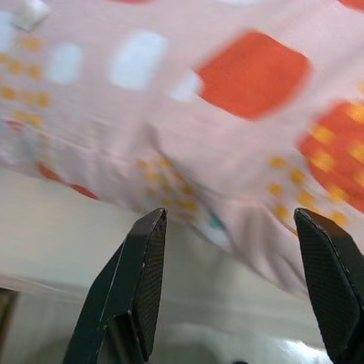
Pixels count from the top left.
Looking at this photo, is the patterned pillow at (250, 114) or the spot at pixel (97, 116) farther from where the picture was taken?
The spot at pixel (97, 116).
Looking at this photo, is the spot at pixel (316, 91) or the spot at pixel (63, 135) farther from where the picture was taken?
The spot at pixel (63, 135).
Looking at this photo, is the spot at pixel (169, 196) or the spot at pixel (356, 198) farther from where the picture was taken?
The spot at pixel (169, 196).
Looking at this photo, is the spot at pixel (86, 98) or the spot at pixel (317, 26) farther from where the picture was taken?
The spot at pixel (86, 98).
dist the patterned pillow at (250, 114) to the spot at pixel (316, 91)?
1.3 inches.
